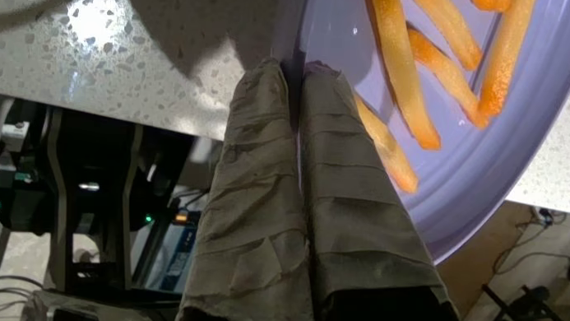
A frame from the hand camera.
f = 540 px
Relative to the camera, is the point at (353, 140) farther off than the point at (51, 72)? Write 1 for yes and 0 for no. 0
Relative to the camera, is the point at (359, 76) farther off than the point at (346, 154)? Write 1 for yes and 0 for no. 1
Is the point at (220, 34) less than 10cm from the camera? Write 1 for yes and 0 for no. 0
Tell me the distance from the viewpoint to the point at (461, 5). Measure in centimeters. Close to 19.8cm.
